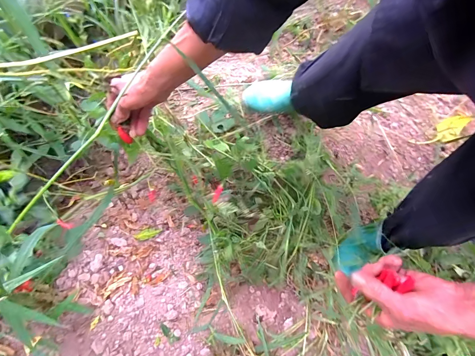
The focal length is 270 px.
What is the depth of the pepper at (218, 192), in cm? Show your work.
Edge pixels: (221, 185), (212, 202)
Physical span ~ 4.3 cm
Span in the image = sqrt((221 - 212)**2 + (202 - 185)**2) = 19 px
Depth = focal length * physical span / span in the image = 270 * 4.3 / 19 = 61.1 cm
